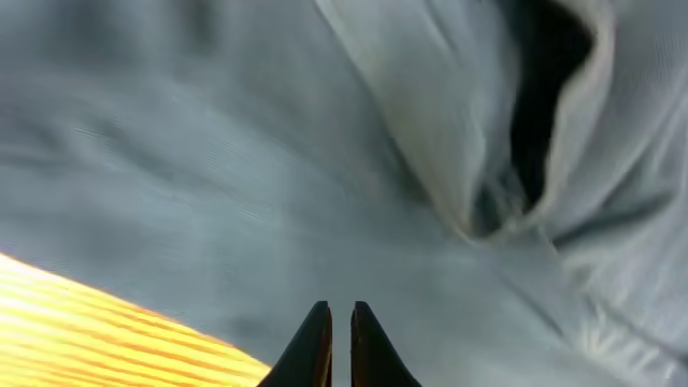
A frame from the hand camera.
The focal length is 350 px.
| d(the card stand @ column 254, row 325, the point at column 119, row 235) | Not in view |
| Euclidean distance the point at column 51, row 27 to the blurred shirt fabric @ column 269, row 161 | 7.7 cm |
